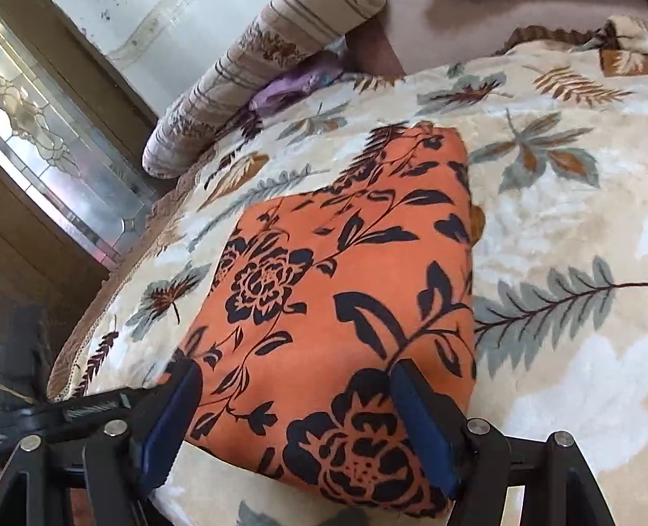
### In the actual world, the point at (328, 377) is how far from the point at (422, 320)? Say it as you would aloud.
Fifty-one millimetres.

### Which object lies further away from the lens, the point at (484, 243) or the point at (181, 183)?
The point at (181, 183).

### Tell me if the point at (328, 377) is nearer to the camera than 80 millimetres. Return a boolean.
False

### depth of the point at (85, 188)
Say it as you would aloud.
Eight hundred fifty-three millimetres.

### Calculate the distance from the point at (27, 336) to the point at (484, 243). Say it as you would aloud.
Three hundred thirty-four millimetres.

### How far away from the viewer does the point at (435, 345) sit? Say it as you would aloud.
One hundred thirty-four millimetres.

### please estimate depth for the point at (27, 336)
Say it as you would aloud.
One hundred thirty-six millimetres.

### What's the z-distance of the point at (422, 320) from the camera? Say it as you would aloud.
One hundred forty-three millimetres.

